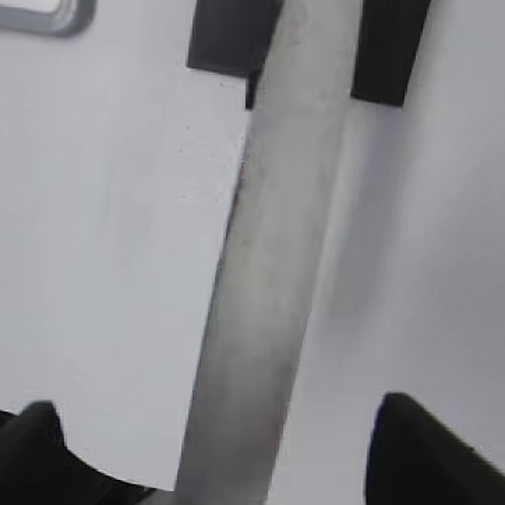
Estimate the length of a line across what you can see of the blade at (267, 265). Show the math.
Physical span: about 1.8 cm
Opposite edges: (221, 256), (315, 276)
Span in pixels = sqrt((315 - 221)^2 + (276 - 256)^2) = 96 px
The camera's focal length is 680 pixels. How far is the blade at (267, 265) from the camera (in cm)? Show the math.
Depth = focal length * physical span / span in pixels = 680 * 1.8 / 96 = 12.8 cm
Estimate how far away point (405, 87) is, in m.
0.240
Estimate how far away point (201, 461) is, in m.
0.131
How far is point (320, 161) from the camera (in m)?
0.118
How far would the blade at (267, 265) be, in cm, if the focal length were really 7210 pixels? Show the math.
Depth = focal length * physical span / span in pixels = 7210 * 1.8 / 96 = 135.2 cm
